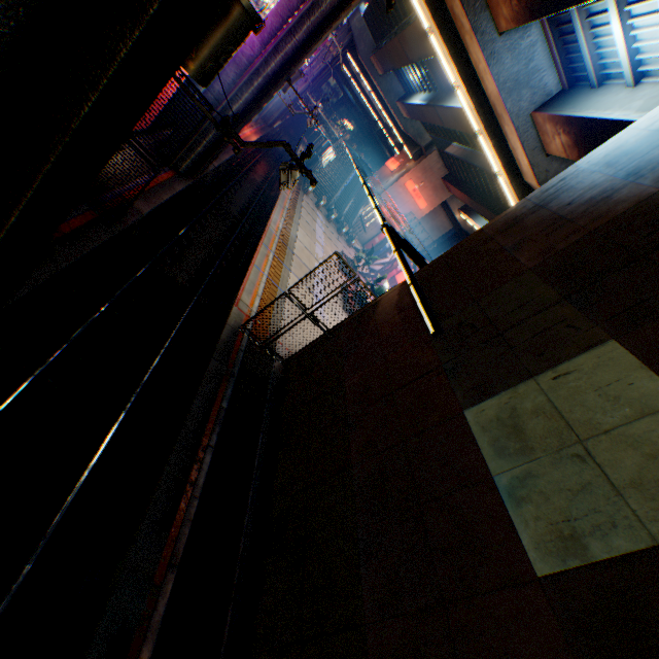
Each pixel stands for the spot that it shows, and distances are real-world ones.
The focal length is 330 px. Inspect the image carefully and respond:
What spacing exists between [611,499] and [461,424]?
2589mm

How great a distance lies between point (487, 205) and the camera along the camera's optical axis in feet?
108

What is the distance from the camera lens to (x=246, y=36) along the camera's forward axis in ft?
19.9

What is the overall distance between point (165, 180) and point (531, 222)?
1449 cm

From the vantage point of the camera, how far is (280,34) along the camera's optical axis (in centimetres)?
1281

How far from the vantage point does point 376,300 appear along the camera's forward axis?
41.2 feet

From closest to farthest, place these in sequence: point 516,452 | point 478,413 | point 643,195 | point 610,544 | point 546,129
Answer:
point 610,544
point 516,452
point 478,413
point 643,195
point 546,129

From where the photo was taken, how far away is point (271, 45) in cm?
1299

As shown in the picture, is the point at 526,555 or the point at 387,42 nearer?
the point at 526,555

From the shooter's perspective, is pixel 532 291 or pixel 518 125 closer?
pixel 532 291

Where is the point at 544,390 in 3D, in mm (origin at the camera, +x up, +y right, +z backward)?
(-1161, 4070, -6246)

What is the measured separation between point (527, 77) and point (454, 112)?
10809mm

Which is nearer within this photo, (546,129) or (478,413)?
(478,413)

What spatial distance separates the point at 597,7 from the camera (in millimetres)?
10422

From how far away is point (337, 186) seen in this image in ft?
147

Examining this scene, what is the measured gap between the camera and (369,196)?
15.6 m

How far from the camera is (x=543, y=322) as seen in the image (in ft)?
23.6

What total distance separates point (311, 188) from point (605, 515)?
37277 mm

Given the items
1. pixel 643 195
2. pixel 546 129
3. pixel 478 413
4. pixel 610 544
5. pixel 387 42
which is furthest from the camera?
pixel 387 42

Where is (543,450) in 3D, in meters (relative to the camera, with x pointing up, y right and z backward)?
(-2.06, 3.64, -5.61)

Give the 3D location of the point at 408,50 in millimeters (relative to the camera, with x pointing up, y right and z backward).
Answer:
(20195, 5711, -23891)

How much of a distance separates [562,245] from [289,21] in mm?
13202

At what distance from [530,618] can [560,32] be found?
1807cm
